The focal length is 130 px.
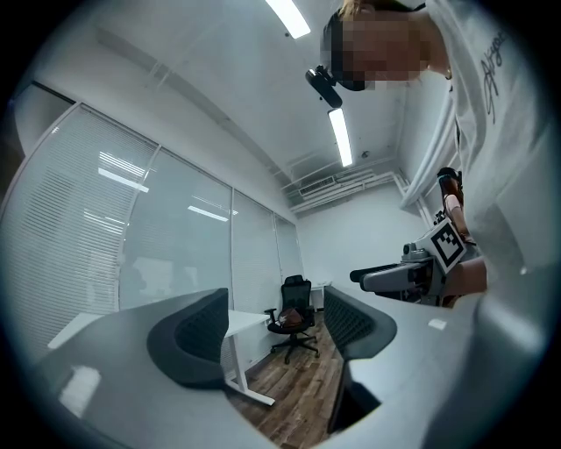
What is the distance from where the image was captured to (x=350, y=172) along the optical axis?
9.291 feet

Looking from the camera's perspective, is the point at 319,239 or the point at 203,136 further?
the point at 319,239

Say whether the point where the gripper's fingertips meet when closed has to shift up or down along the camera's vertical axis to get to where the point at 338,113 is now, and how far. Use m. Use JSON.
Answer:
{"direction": "up", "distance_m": 1.415}

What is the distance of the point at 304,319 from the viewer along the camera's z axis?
1369 millimetres

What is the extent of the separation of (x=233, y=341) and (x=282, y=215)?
252.2cm

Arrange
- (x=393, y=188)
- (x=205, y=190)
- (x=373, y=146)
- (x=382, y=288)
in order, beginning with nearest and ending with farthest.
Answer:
(x=382, y=288) < (x=205, y=190) < (x=373, y=146) < (x=393, y=188)

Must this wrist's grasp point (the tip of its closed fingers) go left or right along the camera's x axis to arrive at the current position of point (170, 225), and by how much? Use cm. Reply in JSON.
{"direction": "left", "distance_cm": 94.5}

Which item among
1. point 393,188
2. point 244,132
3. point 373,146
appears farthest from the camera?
point 393,188

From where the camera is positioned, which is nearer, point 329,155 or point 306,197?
point 329,155

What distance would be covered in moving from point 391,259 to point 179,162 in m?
3.900

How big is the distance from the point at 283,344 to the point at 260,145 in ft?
10.375

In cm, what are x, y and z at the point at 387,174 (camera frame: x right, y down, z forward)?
(240.1, -112.9, 238.8)

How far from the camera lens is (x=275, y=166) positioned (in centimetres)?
292.4

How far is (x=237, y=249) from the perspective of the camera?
1.548m

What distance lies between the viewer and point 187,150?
4.011 feet

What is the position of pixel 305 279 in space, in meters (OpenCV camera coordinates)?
(0.629, 1.340, 3.065)

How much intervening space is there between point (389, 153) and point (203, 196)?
3.906 metres

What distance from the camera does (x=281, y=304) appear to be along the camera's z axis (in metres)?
1.949

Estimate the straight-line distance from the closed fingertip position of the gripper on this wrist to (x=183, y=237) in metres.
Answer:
1.270

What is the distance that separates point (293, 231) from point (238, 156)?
203.4 centimetres

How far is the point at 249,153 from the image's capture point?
2429mm

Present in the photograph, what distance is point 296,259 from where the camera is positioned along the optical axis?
2.905 meters

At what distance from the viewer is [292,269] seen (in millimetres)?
2601

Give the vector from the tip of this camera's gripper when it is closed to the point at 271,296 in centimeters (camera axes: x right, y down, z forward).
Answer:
(-12.9, 100.6, 168.5)

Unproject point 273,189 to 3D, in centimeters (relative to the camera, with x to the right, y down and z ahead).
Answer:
(-12.8, -77.6, 291.2)

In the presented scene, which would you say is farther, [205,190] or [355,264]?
[355,264]

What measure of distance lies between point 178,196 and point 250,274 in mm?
1193
